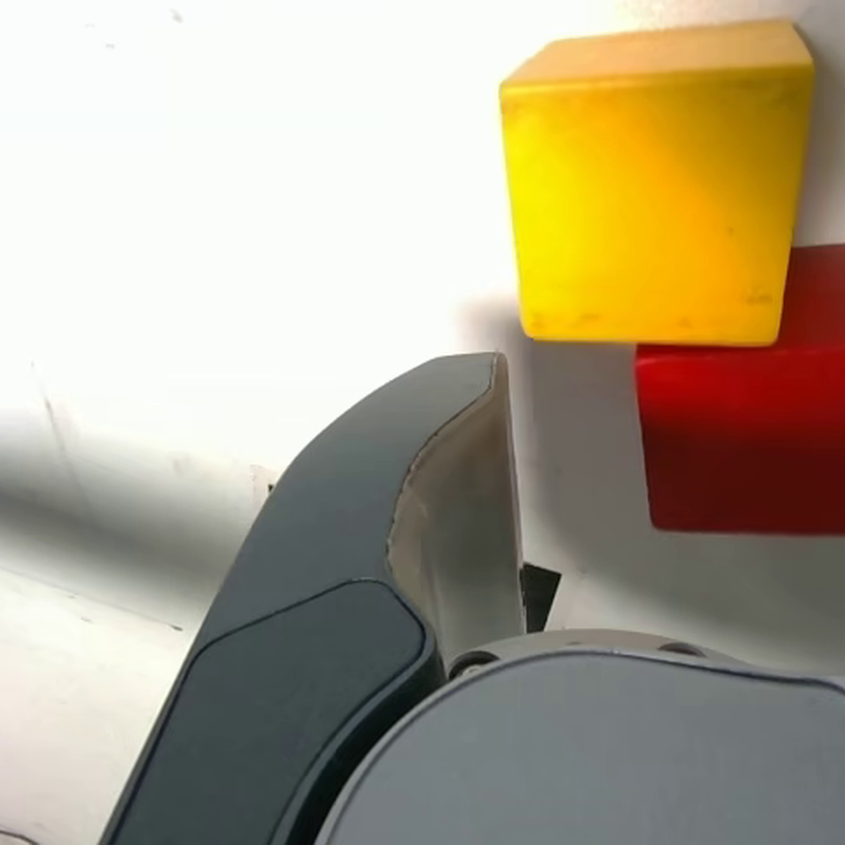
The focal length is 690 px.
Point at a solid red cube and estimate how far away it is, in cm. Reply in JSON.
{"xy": [764, 440], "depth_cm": 11.6}
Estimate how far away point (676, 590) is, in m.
0.204
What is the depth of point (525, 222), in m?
0.105
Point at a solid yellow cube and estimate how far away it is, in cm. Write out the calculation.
Pixel: (655, 145)
Opposite edges: (509, 183), (800, 183)
Size in the image = 800 - 509 = 291 px
Real size ≈ 4.0 cm
Depth = focal length · real size / size in the image = 690 · 4.0 / 291 = 9.5 cm
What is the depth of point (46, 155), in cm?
16.7
